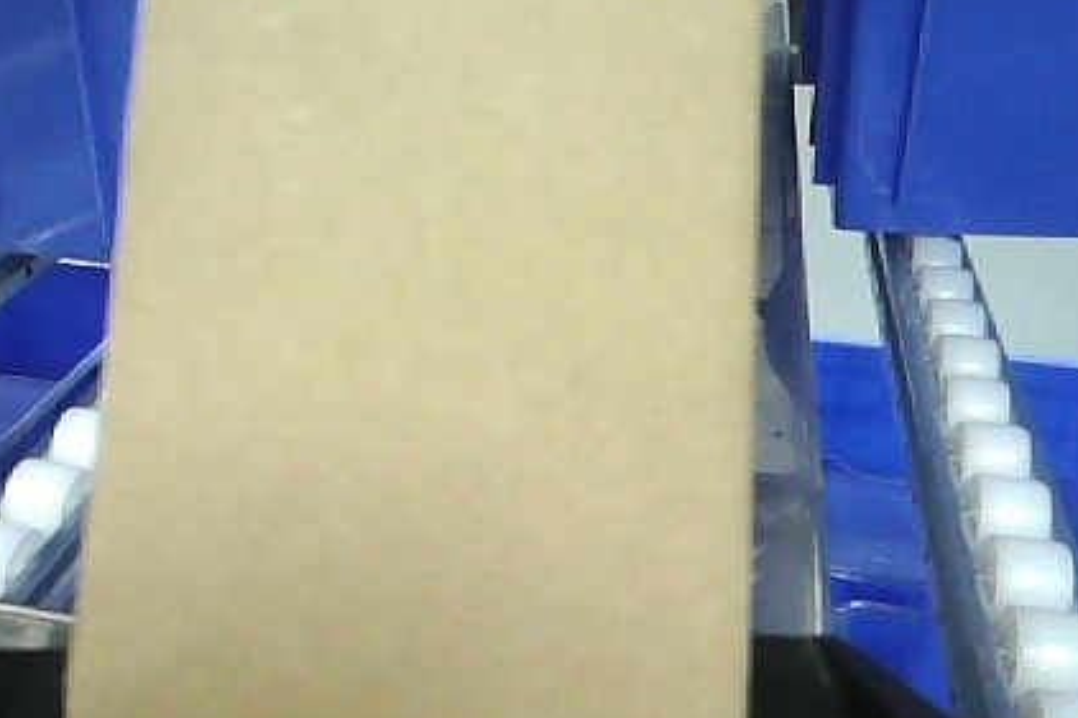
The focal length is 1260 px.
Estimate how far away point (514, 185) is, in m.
0.088
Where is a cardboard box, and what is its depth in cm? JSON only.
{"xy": [420, 371], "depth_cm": 8.7}
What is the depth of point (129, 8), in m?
0.524
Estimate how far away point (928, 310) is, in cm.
56.4
